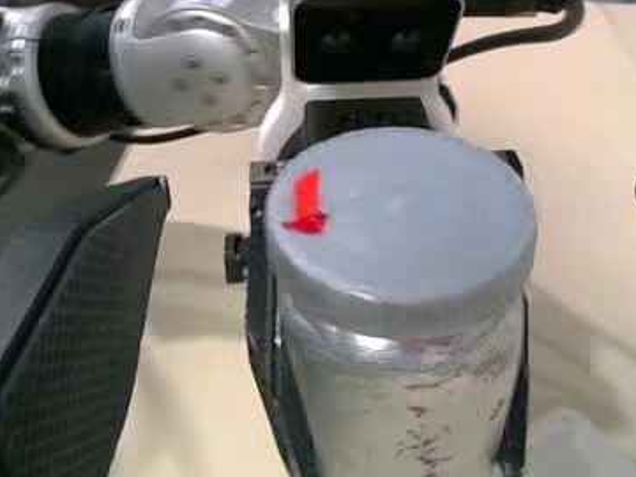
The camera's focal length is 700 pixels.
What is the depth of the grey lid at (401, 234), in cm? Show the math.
Real size ≈ 3.9 cm
Edges: (267, 234), (536, 234)
Apparent size = 536 - 267 = 269 px
Depth = focal length * real size / apparent size = 700 * 3.9 / 269 = 10.1 cm
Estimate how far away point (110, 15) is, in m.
0.28
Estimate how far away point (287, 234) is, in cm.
10.2
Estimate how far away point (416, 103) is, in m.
0.20
